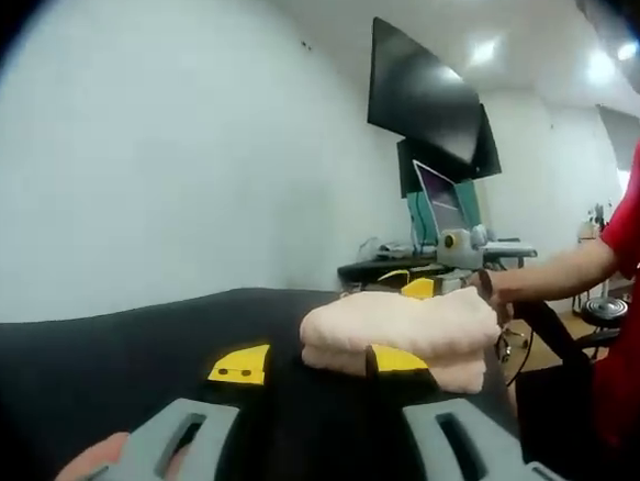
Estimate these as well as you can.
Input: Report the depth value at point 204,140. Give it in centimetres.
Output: approximately 63.9 cm
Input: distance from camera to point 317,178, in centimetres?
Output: approximately 118.3 cm
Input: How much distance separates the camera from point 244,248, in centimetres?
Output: approximately 78.1 cm
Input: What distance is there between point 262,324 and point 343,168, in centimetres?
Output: approximately 124.1 cm
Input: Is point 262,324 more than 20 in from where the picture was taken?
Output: no
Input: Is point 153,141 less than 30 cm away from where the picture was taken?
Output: no
